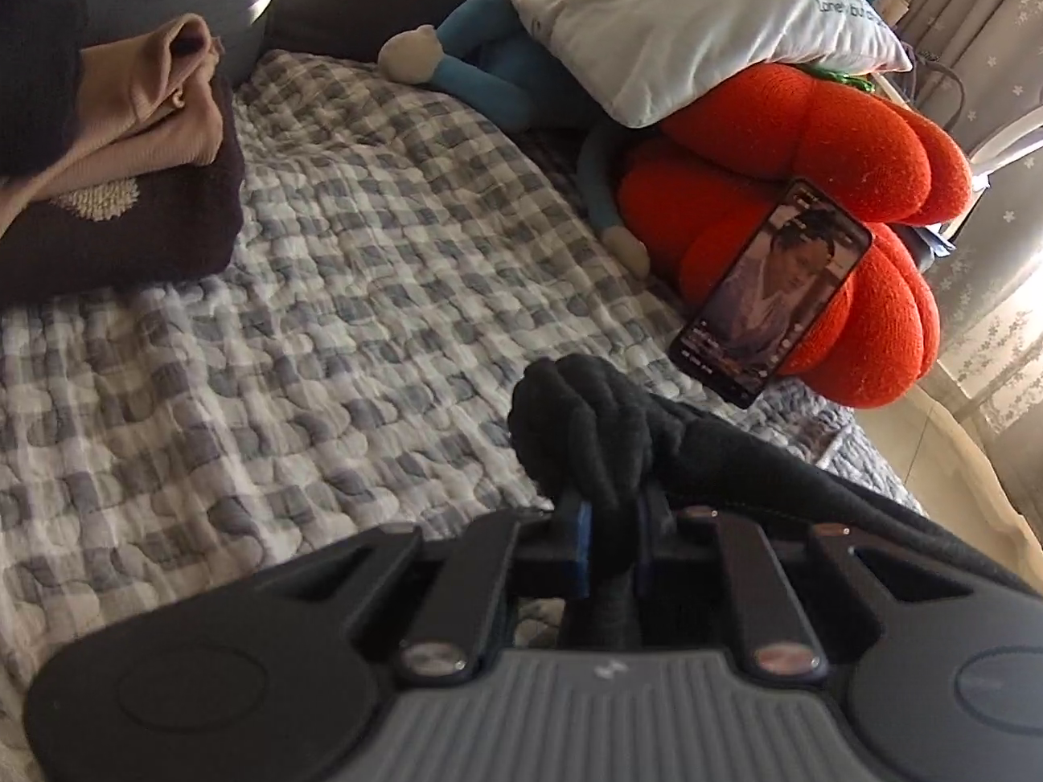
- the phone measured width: 7 cm.
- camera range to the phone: 41 cm.
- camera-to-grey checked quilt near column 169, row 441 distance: 19 cm.
